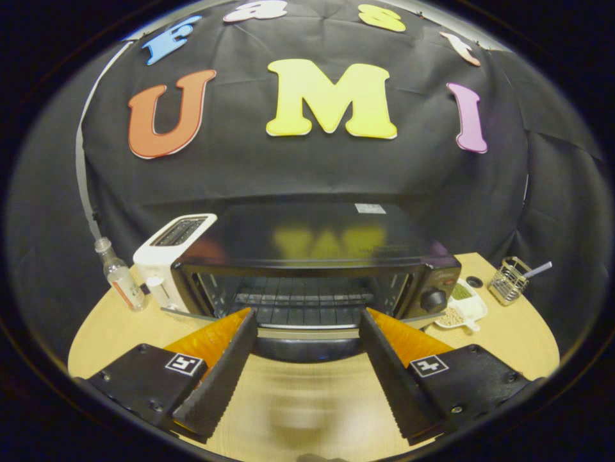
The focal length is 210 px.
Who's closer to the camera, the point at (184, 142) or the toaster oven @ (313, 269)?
the toaster oven @ (313, 269)

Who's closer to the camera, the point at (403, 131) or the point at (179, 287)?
the point at (179, 287)

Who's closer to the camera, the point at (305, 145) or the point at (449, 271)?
the point at (449, 271)

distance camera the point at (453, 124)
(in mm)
442 mm

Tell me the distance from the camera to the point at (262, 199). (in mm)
532 mm

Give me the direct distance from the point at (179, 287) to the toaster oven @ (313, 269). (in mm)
161 mm

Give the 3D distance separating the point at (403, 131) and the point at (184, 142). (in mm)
624 mm

